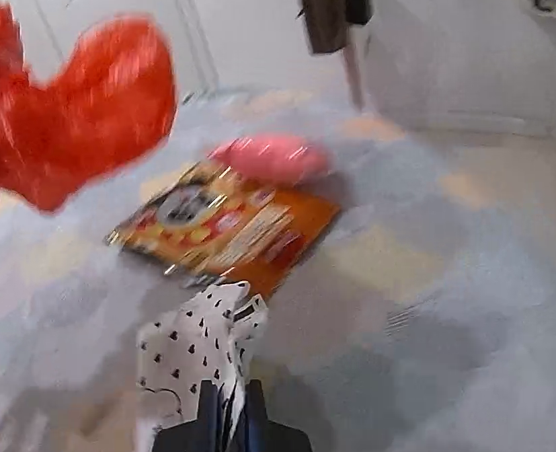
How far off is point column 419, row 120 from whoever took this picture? Roughly 1.747 m.
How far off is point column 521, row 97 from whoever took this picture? Roughly 1.509 m.
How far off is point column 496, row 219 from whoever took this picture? Roughly 0.202 m.
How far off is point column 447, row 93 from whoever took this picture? Roughly 1.624 m.
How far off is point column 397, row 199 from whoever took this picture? Roughly 0.224 m.
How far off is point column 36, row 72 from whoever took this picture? Roughly 1.890 m.
